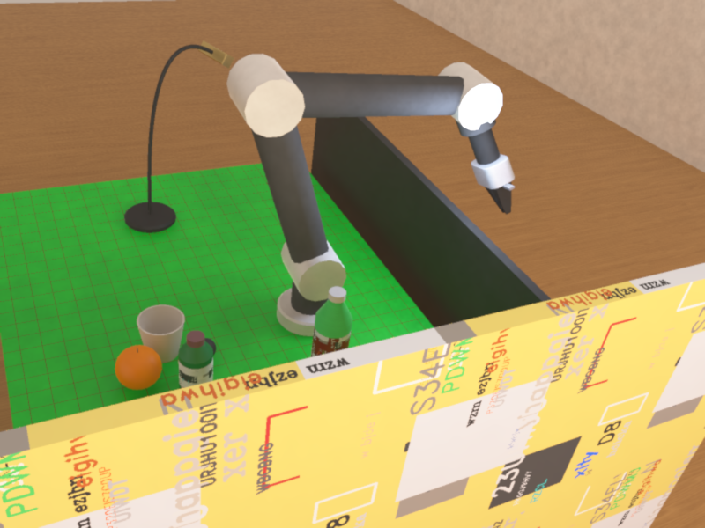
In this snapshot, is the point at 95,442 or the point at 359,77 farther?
the point at 359,77

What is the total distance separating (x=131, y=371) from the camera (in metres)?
1.22

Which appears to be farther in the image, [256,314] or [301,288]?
[256,314]

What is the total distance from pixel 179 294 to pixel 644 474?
3.095 feet

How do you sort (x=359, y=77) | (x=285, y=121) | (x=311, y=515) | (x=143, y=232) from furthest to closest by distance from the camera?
(x=143, y=232) → (x=359, y=77) → (x=285, y=121) → (x=311, y=515)

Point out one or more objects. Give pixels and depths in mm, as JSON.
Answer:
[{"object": "bottle", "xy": [195, 361], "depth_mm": 1214}, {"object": "cup", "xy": [161, 325], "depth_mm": 1348}]

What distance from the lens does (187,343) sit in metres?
1.22

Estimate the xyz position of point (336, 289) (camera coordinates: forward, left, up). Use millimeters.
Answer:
(1247, 28, -43)

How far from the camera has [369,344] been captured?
558mm

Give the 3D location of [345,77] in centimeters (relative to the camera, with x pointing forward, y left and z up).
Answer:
(120.8, 1.1, 31.3)

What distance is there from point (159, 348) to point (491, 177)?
72.0 cm

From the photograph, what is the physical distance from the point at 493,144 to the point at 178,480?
42.52 inches

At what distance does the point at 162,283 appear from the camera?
59.25 inches

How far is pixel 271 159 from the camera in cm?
118.9

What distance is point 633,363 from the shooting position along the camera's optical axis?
727 millimetres

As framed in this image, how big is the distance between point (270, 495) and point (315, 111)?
73.6cm

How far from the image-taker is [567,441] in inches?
30.13

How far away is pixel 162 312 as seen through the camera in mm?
1337
